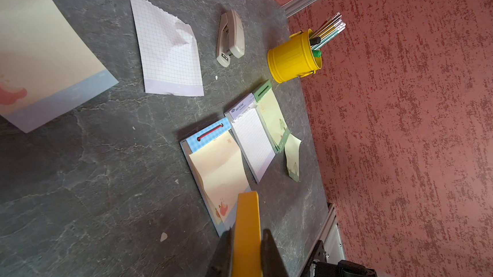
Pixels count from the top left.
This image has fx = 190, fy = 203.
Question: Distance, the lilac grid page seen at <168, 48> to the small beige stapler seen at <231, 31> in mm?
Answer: 129 mm.

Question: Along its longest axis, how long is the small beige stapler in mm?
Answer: 92 mm.

